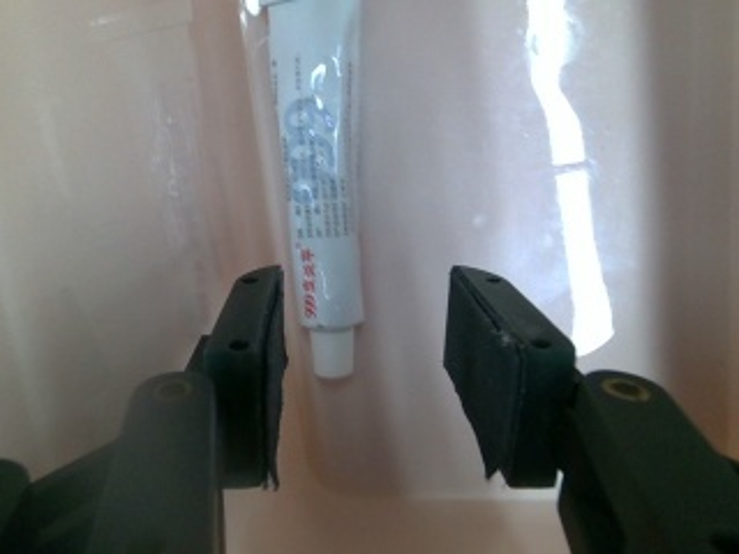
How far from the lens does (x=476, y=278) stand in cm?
10.0

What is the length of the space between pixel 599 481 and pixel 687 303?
0.13m

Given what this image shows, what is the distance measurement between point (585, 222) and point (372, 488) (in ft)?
0.42

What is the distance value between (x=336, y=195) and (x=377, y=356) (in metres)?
0.06

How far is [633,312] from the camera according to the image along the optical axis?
177mm

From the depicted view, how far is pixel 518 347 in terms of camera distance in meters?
0.08

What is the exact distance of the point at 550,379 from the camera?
0.07 meters

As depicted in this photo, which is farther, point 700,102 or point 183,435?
point 700,102

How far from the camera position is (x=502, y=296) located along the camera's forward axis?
0.09 metres

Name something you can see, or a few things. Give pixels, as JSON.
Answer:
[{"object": "pink plastic box", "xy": [65, 231]}]

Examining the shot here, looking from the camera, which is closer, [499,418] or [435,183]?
[499,418]

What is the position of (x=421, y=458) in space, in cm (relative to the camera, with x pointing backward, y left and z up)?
(-19.6, -2.0, -7.0)

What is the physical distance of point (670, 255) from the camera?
172 mm

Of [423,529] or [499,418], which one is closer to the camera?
[499,418]

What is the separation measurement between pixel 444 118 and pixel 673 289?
9.4cm

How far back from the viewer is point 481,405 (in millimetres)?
89

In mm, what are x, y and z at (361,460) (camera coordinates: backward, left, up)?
(-200, 4, -73)

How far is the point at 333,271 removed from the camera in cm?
16.3
